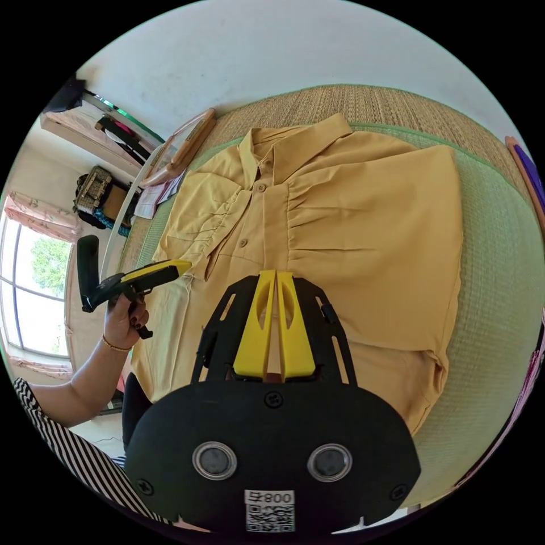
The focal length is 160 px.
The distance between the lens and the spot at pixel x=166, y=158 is forty-six centimetres.
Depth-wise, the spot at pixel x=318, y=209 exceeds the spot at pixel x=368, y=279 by three centimetres.
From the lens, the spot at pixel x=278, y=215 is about twenty centimetres away.
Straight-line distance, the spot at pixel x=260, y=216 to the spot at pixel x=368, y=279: seventeen centimetres.
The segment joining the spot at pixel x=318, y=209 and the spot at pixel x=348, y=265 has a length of eight centimetres.
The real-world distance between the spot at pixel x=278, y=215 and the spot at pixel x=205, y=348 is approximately eighteen centimetres.
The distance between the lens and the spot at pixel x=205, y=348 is seven centimetres.
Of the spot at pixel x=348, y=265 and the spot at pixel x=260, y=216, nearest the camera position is the spot at pixel x=348, y=265.
